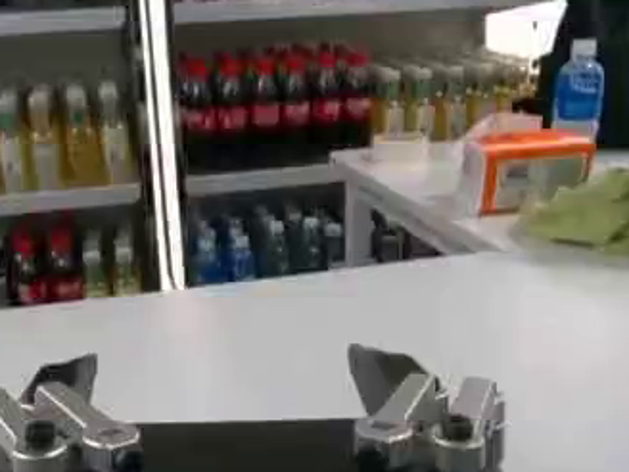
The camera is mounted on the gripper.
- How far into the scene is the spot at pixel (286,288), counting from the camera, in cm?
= 63.1
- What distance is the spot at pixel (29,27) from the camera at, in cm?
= 117.1
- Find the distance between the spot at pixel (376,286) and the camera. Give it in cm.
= 63.9
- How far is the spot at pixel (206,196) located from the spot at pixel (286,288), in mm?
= 978
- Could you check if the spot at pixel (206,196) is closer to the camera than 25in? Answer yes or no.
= no
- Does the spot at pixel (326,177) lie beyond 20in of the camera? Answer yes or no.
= yes
